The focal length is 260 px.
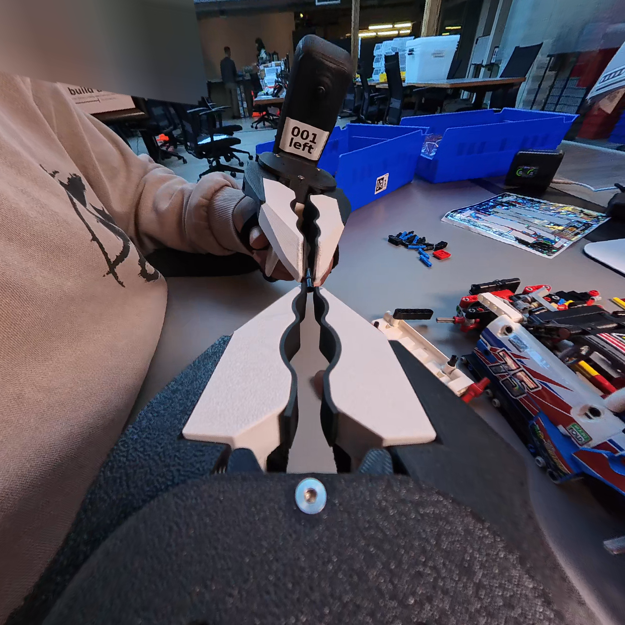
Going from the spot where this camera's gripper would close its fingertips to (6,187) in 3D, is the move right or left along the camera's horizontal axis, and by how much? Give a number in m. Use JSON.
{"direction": "left", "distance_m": 0.186}

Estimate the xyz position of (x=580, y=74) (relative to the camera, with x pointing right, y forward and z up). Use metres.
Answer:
(3.558, 3.484, 3.169)

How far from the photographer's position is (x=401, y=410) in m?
0.070

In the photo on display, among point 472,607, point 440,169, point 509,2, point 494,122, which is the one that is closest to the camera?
point 472,607

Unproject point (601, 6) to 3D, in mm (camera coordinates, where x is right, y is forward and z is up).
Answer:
(3421, 3105, 3625)

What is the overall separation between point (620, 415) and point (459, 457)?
150 mm

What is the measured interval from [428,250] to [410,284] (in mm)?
89

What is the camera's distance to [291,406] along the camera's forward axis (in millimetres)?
72

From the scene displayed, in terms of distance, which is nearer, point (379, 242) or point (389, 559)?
point (389, 559)

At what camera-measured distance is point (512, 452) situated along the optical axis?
16.7cm

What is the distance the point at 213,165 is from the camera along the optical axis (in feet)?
10.514

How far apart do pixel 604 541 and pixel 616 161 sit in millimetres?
904

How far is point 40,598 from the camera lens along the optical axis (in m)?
0.041

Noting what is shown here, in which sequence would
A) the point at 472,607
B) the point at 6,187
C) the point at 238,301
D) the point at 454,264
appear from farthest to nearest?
the point at 454,264, the point at 238,301, the point at 6,187, the point at 472,607

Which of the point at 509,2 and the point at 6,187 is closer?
the point at 6,187

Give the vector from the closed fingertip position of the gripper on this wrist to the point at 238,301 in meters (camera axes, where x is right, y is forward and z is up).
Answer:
(-0.087, 0.154, -0.002)

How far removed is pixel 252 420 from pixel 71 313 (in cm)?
18.8

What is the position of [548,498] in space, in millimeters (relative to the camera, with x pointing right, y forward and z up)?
(136, 151, -107)

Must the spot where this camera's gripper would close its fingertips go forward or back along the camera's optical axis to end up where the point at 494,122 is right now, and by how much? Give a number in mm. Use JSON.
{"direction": "forward", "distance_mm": 531}

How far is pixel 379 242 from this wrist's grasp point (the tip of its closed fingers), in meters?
0.276

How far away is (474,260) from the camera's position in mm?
341

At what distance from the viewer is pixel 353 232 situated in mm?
424

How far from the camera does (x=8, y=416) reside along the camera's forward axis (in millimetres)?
130

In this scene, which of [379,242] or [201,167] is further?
[201,167]

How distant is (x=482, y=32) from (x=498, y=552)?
748.4cm

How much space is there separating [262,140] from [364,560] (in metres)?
5.320

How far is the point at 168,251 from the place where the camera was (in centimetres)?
38.2
